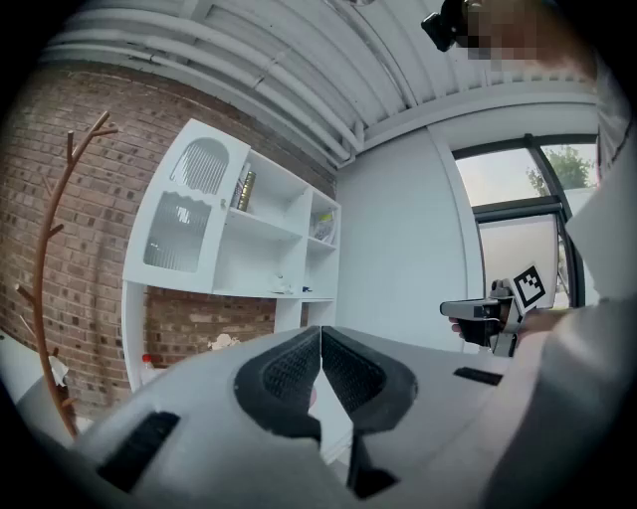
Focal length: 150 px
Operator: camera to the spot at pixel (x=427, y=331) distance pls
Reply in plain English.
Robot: Depth: 75.9 cm.
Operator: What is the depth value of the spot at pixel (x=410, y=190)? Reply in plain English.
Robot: Approximately 104.0 cm.
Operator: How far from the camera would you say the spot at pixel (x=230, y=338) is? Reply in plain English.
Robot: That's 59.2 cm.
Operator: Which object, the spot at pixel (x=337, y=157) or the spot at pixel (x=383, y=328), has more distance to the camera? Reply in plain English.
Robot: The spot at pixel (x=337, y=157) is more distant.
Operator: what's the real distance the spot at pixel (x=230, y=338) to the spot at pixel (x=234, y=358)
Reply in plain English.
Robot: Estimated: 73.0 cm.
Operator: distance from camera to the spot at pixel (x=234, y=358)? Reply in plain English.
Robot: Roughly 6.3 cm from the viewpoint.
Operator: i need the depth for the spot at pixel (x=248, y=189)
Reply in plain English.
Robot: 62.0 cm.
